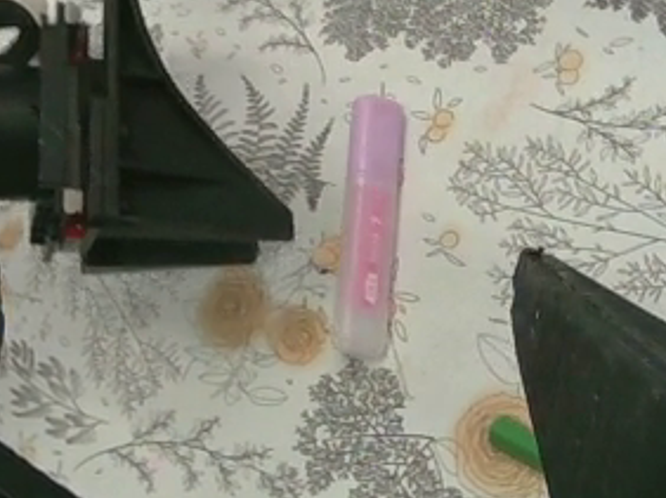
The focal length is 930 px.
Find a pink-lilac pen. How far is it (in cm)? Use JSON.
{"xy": [376, 126], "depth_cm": 44.1}
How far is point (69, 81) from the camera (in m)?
0.353
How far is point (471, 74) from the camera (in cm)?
42.5
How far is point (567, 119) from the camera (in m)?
0.391
